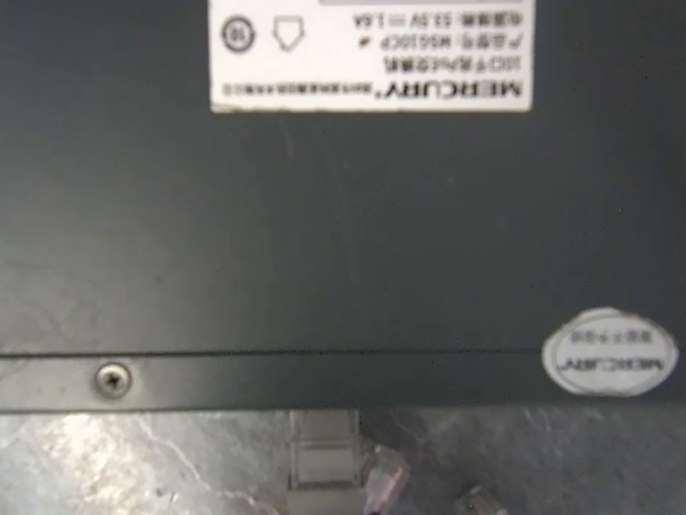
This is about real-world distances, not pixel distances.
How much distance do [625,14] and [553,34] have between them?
0.010m

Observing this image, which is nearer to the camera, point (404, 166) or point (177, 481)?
point (404, 166)

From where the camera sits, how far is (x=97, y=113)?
0.076m

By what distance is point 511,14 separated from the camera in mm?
77

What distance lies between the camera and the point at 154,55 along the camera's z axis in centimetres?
7.5

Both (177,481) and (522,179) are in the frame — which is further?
(177,481)

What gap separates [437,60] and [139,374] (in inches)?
2.44

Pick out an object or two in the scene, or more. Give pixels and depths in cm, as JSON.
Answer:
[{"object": "grey plug", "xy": [322, 481], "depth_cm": 8.8}]

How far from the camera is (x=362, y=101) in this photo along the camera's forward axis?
7.7 centimetres

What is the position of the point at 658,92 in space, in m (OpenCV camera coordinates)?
(0.046, -0.022, 0.079)

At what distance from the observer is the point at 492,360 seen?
8.1cm

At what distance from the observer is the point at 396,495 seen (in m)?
0.109

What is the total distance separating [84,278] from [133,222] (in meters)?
0.011

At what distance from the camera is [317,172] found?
0.254 ft

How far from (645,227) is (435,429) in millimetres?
53

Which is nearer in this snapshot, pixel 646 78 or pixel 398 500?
pixel 646 78

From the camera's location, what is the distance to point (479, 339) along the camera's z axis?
0.081 metres

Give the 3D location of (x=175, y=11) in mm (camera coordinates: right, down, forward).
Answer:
(-24, -33, 75)
